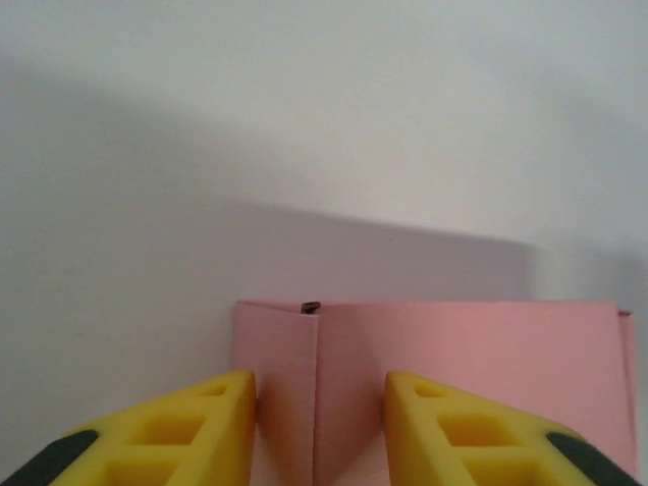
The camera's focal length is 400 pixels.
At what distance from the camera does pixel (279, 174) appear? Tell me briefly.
Depth: 12.7 cm.
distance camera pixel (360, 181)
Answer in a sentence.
The camera is 14.4 cm from pixel (360, 181).
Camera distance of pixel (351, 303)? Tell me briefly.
Close to 8.9 cm.
